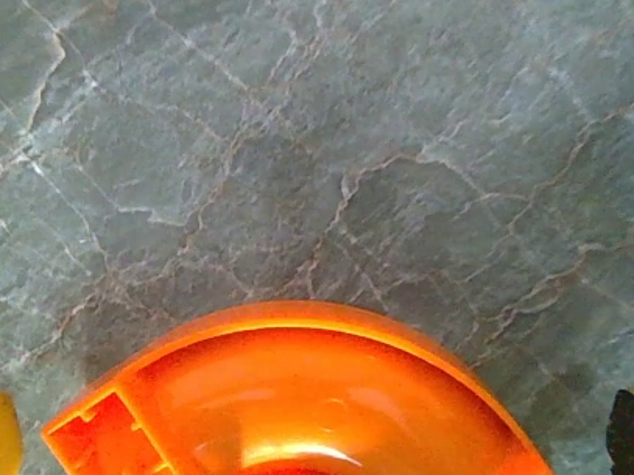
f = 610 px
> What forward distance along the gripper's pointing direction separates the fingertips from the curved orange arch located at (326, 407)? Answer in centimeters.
approx. 0.6cm
